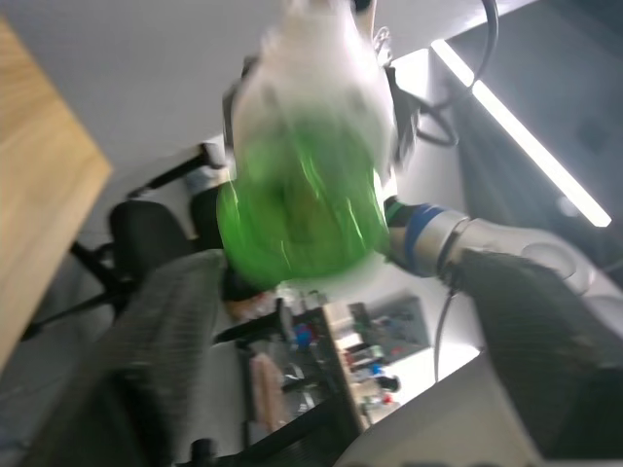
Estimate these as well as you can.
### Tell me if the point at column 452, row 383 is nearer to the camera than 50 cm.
yes

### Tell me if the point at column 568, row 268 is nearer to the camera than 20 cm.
no

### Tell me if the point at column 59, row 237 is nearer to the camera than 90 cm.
yes

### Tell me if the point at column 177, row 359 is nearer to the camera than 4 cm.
no

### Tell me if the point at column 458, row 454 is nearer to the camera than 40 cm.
yes

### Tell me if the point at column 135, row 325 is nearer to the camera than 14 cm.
yes

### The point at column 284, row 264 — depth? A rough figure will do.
10 cm

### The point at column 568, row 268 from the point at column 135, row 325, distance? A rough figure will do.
30 cm

